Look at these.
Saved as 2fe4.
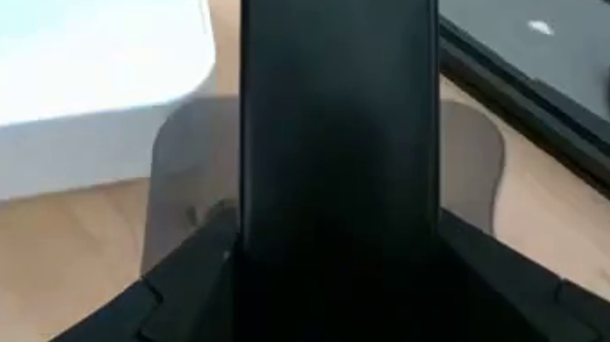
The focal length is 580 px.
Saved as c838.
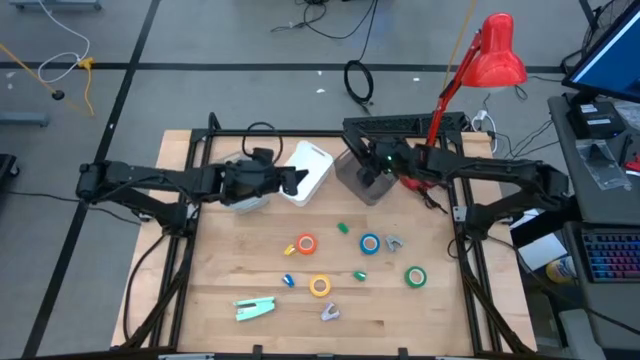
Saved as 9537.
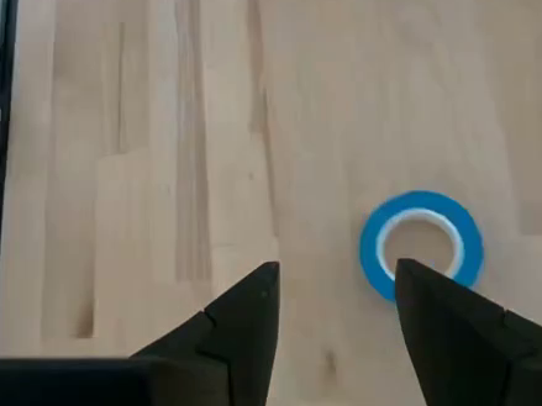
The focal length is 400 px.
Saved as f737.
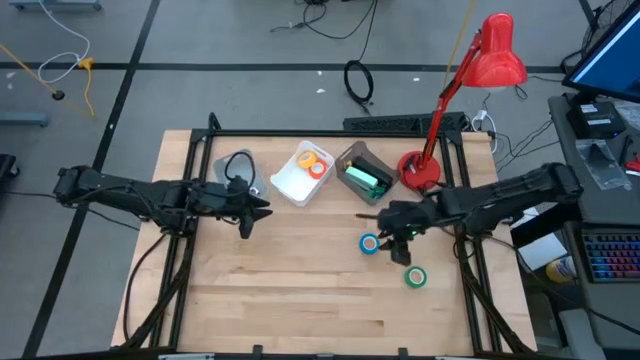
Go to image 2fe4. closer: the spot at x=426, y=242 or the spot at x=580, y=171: the spot at x=426, y=242
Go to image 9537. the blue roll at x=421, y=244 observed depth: 22.3 cm
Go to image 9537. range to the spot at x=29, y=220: 32.8 cm
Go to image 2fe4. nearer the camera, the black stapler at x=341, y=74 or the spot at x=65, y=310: the black stapler at x=341, y=74
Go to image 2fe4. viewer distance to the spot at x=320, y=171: 8.6 cm
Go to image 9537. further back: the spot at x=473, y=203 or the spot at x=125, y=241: the spot at x=125, y=241
